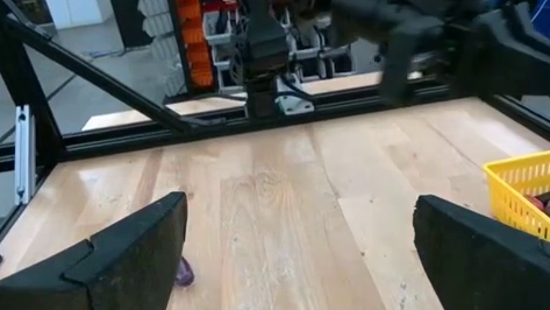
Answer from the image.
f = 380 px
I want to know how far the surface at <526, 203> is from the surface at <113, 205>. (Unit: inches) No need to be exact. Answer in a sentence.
The surface at <526, 203> and the surface at <113, 205> sit about 18 in from each other.
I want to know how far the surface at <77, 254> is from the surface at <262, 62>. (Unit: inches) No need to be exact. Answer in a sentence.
The surface at <77, 254> and the surface at <262, 62> sit about 21 in from each other.
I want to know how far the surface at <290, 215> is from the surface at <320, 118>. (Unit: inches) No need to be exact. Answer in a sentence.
The surface at <290, 215> and the surface at <320, 118> sit about 10 in from each other.
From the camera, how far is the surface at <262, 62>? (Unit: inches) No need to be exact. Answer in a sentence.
The distance from the camera to the surface at <262, 62> is 22 in.
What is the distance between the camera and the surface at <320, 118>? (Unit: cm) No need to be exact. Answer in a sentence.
The range from the camera to the surface at <320, 118> is 63 cm.
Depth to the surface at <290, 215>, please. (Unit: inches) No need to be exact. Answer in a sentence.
The surface at <290, 215> sits 17 in from the camera.
